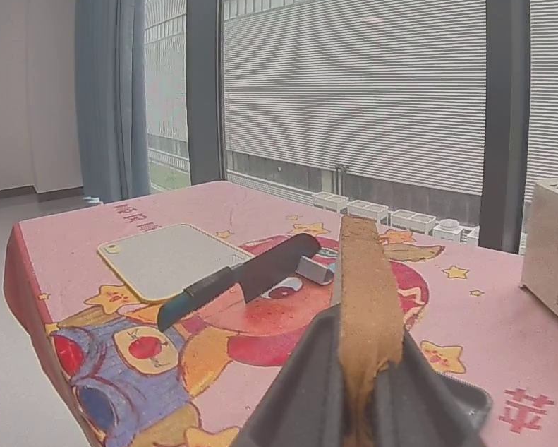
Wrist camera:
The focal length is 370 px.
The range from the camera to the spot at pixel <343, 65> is 119.2 cm.
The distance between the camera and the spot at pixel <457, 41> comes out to 86.0 cm.
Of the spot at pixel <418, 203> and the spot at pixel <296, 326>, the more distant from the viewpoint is the spot at pixel <418, 203>.
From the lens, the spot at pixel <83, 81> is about 280.3 cm away.
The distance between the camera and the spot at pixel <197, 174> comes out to 190.1 cm.
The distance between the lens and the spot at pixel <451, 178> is 101.1 cm.
